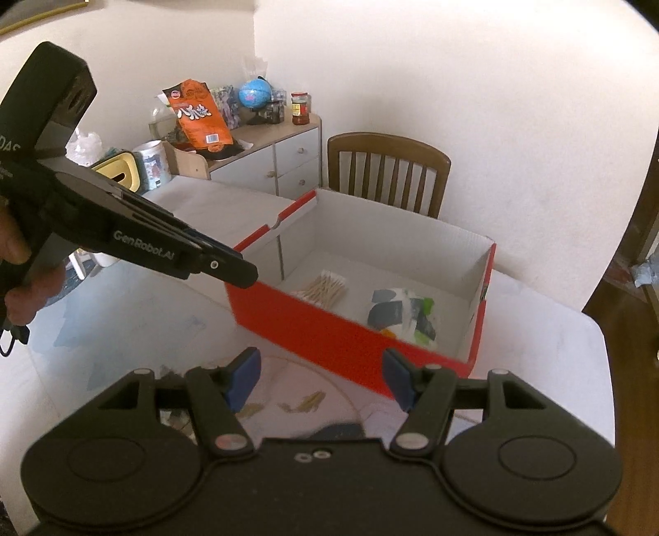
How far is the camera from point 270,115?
1.171m

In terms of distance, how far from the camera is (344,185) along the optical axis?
1186 mm

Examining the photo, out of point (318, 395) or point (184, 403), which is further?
point (318, 395)

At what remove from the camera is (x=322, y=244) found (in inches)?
20.41

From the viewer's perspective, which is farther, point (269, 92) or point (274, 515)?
point (269, 92)

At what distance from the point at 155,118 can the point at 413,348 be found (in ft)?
3.339

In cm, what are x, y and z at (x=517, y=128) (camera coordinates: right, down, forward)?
(64.7, -51.0, 77.4)

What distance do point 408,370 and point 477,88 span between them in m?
1.060

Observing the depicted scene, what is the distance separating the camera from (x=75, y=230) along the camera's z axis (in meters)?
0.094

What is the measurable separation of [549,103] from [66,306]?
1.369 metres

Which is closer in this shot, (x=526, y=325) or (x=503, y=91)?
(x=526, y=325)

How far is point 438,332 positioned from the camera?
38.8 cm

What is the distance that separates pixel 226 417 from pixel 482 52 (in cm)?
111.8

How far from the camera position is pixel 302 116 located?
1.121 metres

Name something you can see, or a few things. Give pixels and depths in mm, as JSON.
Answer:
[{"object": "white cabinet", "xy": [263, 160], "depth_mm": 962}, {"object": "pack", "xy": [401, 313], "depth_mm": 353}, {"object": "swabs", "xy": [325, 286], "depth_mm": 426}]

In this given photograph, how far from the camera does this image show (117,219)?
10.7 centimetres

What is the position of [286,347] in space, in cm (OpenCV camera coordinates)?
(-4.4, 8.0, 36.7)

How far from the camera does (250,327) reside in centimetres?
38.6
